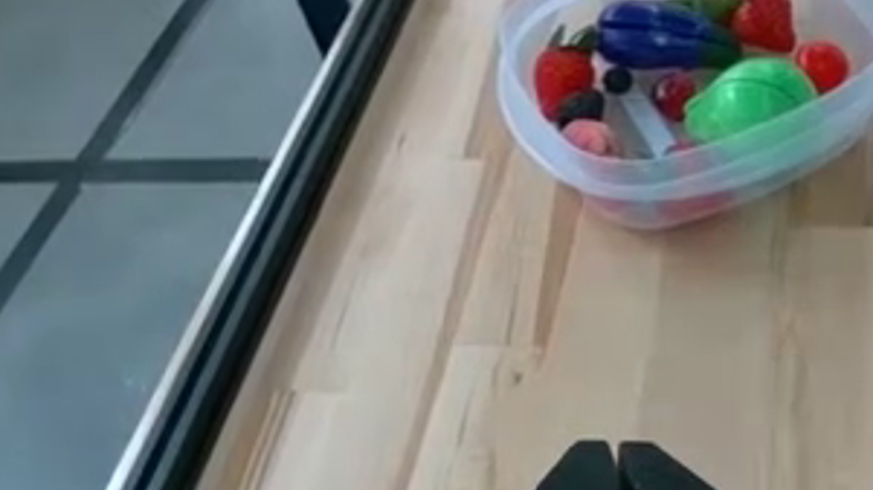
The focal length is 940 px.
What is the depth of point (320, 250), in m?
0.47
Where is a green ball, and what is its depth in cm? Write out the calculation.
Location: (752, 94)
Edge pixels: (684, 126), (798, 69)
Apparent span = sqrt((798 - 684)^2 + (126 - 69)^2) = 127 px
Actual span: about 5.5 cm
Distance = focal length * actual span / apparent span = 940 * 5.5 / 127 = 40.7 cm
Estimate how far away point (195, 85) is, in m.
2.21
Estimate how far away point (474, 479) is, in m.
0.37
